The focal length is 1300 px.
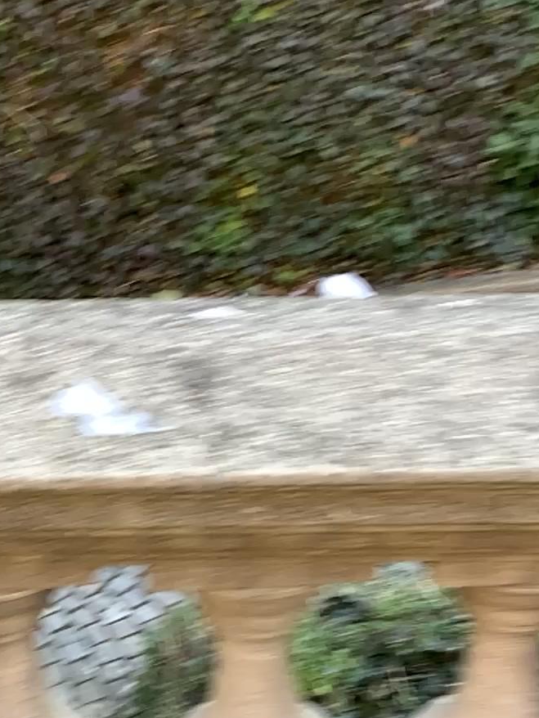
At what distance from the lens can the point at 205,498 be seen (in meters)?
1.02

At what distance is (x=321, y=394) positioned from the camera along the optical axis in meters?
1.10

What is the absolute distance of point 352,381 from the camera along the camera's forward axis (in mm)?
1119

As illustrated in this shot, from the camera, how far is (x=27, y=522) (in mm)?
1031

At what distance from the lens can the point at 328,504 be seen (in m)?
1.04

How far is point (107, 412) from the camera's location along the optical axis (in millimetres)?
1058
